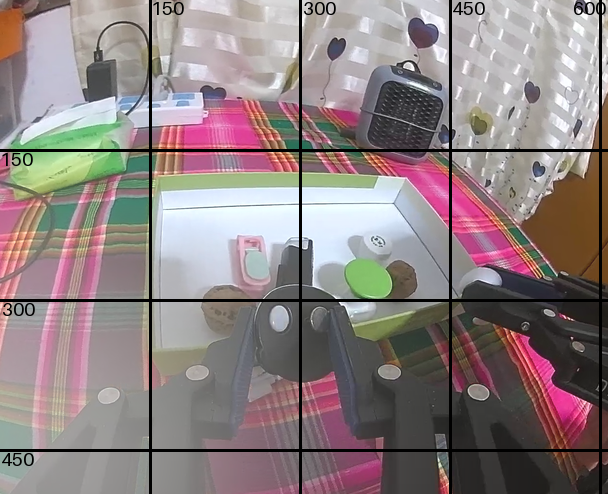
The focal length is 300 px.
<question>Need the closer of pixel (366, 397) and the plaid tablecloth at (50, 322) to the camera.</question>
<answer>Pixel (366, 397).</answer>
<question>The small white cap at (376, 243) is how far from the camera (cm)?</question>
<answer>Roughly 23.6 cm.</answer>
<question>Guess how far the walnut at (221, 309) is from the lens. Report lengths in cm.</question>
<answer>Roughly 15.8 cm.</answer>
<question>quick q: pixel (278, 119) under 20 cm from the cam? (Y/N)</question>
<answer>N.</answer>
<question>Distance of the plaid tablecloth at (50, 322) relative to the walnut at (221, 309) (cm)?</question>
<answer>Roughly 12.5 cm.</answer>
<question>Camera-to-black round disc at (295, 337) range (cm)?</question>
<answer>Roughly 11.6 cm.</answer>
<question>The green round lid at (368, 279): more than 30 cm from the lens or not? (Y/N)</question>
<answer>N.</answer>
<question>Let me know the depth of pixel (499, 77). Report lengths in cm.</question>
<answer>Roughly 51.8 cm.</answer>
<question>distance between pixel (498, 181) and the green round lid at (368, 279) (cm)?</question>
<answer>Roughly 91.7 cm.</answer>
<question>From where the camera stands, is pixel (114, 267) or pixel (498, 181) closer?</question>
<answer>Pixel (114, 267).</answer>
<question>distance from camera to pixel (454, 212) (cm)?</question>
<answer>Roughly 34.9 cm.</answer>
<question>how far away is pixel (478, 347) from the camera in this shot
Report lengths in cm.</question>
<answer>Roughly 20.5 cm.</answer>
